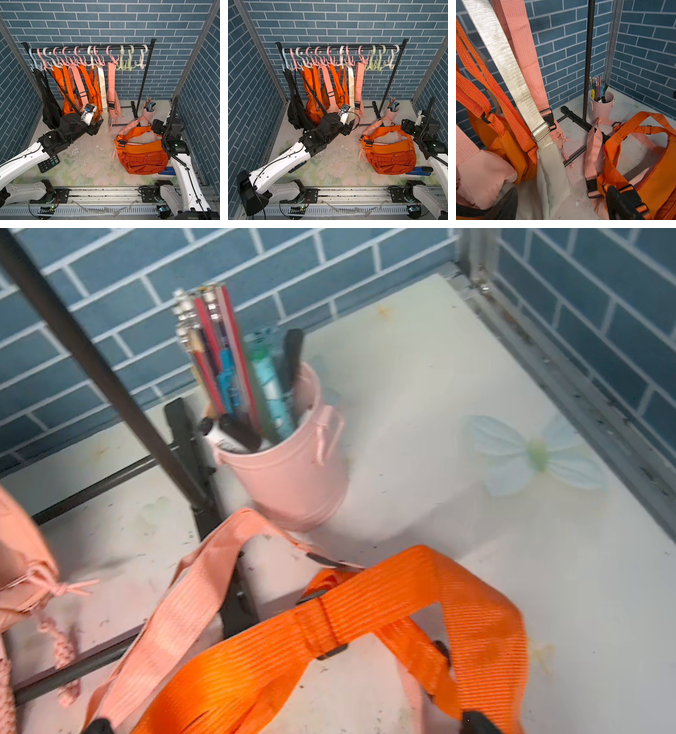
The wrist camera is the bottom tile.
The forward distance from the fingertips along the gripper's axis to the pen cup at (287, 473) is 239 mm.
